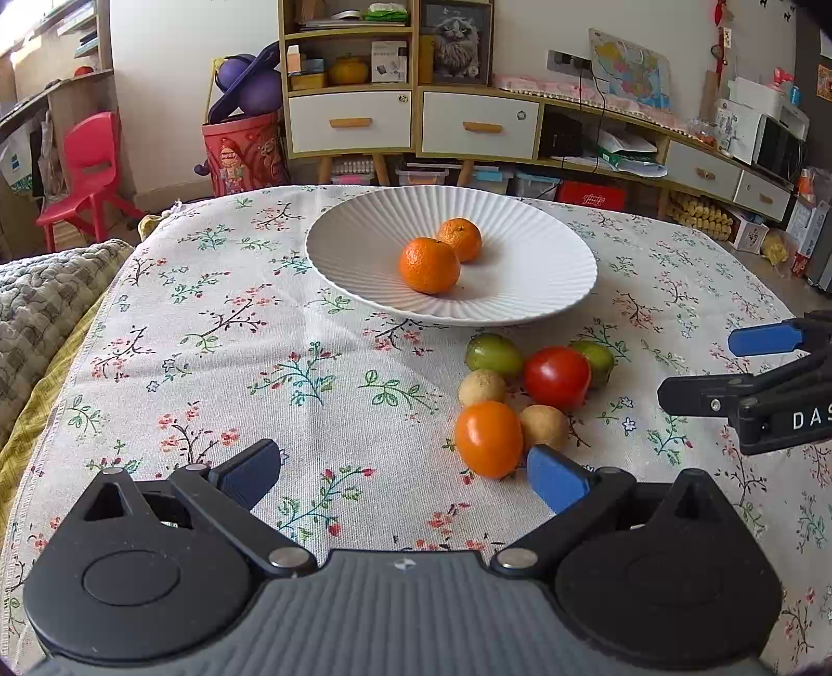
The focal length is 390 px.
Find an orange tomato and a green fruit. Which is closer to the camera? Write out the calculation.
Orange tomato: at (489, 432), depth: about 16.8 cm
Green fruit: at (489, 350), depth: about 21.1 cm
Compare the depths: 16.8 < 21.1
Closer: orange tomato
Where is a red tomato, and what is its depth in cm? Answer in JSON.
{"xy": [556, 374], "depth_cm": 19.1}
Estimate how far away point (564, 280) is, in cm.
24.9
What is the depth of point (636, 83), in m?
1.035
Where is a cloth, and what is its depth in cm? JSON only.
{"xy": [218, 346], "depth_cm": 23.3}
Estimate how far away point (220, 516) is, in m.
0.070
